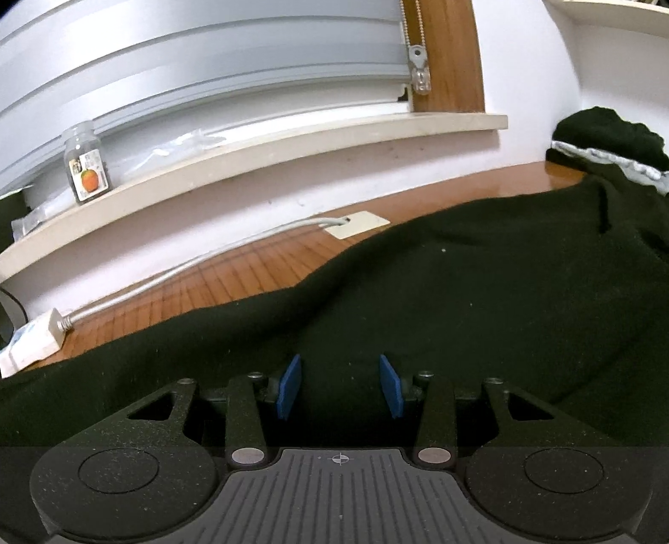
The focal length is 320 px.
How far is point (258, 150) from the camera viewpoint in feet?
1.002

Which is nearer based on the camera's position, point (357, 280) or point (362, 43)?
point (357, 280)

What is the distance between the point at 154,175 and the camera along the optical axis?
0.889ft

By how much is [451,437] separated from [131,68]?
1.506 feet

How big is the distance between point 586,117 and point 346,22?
65.9cm

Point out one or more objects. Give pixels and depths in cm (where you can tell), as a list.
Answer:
- white plug block [35, 345]
- grey cable [172, 275]
- dark garment [461, 300]: 17.7 cm
- small jar [85, 162]: 23.4 cm
- wooden counter [232, 275]: 29.8 cm
- windowsill [291, 143]: 31.9 cm

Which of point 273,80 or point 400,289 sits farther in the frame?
point 273,80

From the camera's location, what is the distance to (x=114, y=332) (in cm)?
24.1

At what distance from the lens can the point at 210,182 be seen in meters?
0.294

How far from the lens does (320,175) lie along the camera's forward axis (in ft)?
1.287

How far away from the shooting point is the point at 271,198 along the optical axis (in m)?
0.372

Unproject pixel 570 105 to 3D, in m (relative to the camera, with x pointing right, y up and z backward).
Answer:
(0.665, 0.486, -0.629)

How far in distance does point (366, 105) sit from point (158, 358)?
1.616 feet

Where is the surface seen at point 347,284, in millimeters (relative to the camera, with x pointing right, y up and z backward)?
(7, -7, -185)

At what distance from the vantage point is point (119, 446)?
0.052 m

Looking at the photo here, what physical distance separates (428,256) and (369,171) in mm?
249

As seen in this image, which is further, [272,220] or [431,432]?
[272,220]

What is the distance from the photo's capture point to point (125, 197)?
25.6 cm
